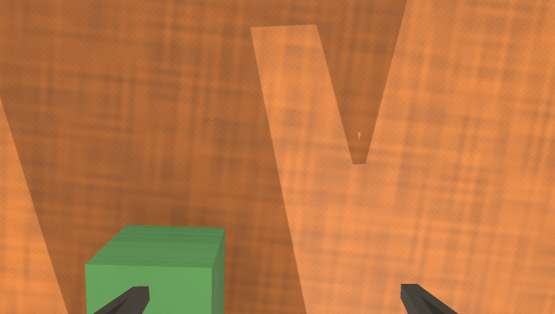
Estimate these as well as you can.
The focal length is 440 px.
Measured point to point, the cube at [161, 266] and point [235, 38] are 3 in apart.
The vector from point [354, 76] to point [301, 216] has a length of 2 in.
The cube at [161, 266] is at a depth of 5 in.
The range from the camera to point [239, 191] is 7 in.
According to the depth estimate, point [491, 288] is 7 in from the camera.
